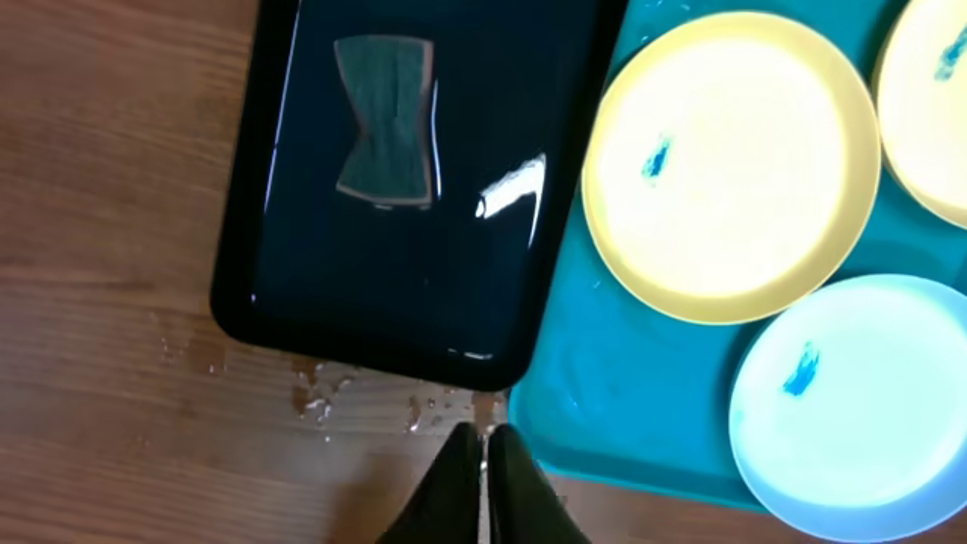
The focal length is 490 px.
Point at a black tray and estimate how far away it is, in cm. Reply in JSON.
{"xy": [387, 284], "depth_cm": 31.6}
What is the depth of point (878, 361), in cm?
34.2
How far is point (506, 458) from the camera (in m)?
0.076
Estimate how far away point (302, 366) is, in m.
0.324
